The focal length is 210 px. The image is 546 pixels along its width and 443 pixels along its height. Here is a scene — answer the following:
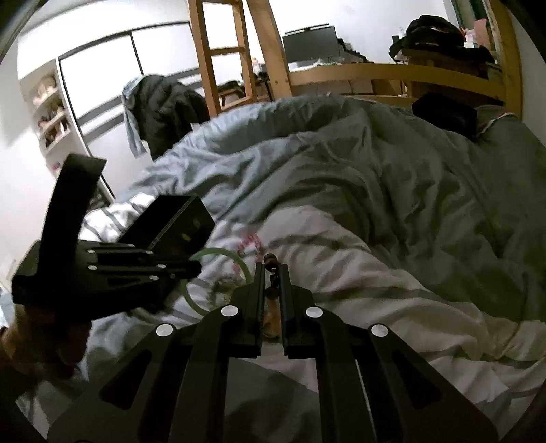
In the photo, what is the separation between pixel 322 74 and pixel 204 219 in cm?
79.3

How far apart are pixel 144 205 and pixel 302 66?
201.3cm

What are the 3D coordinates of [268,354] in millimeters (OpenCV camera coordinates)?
(-4, 121, 163)

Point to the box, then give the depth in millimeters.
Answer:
(181, 222), 266 millimeters

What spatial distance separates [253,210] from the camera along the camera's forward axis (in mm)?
292

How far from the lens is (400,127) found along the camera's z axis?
34.0cm

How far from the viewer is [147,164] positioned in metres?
1.90

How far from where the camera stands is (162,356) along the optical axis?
0.05m

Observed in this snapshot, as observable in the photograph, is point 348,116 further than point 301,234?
Yes

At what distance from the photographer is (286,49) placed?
5.073 ft

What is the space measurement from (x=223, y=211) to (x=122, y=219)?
0.623ft

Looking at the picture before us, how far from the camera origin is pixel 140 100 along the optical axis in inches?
43.08

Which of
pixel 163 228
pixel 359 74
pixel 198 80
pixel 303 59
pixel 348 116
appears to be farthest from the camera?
pixel 198 80

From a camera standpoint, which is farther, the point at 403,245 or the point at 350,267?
the point at 403,245

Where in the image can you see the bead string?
(271, 262)

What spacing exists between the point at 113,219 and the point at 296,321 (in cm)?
37.6

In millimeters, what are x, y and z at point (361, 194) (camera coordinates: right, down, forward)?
(114, -34, 255)

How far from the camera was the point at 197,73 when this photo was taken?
2.12 m

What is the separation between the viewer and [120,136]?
1.55 m
